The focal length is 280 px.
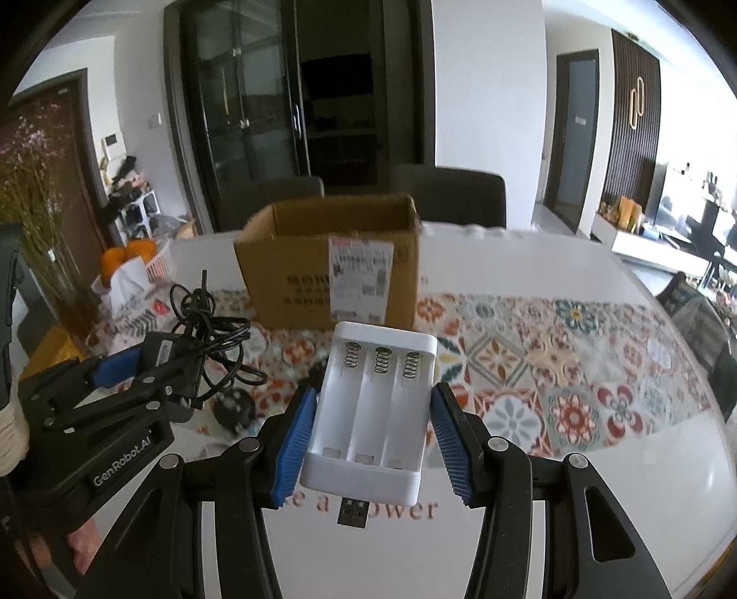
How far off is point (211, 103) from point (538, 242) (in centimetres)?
188.4

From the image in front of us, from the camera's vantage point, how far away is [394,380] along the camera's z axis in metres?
0.117

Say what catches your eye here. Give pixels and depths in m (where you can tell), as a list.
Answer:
- adapter (152,364)
- patterned tile runner (530,364): 0.344 m
- white table (656,491)
- white USB battery charger (371,415): 0.109 m

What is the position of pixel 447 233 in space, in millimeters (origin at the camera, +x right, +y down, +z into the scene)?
(177, -199, 641)

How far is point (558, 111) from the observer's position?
7.169 ft

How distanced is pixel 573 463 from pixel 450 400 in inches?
2.05

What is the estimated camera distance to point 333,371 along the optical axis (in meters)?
0.117

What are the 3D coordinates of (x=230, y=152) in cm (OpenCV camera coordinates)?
(-89.4, -103.6, 139.9)

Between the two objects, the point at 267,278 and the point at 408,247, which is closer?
the point at 408,247

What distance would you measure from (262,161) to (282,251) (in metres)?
1.524

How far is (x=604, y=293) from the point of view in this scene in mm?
455

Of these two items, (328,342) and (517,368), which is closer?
(517,368)

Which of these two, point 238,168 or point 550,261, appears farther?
point 238,168

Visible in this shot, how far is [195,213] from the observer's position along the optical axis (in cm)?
157.6

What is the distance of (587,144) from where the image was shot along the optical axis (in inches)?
88.05

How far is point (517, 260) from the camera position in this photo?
1.797 feet

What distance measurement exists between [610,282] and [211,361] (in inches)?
31.99

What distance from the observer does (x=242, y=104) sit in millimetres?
1187
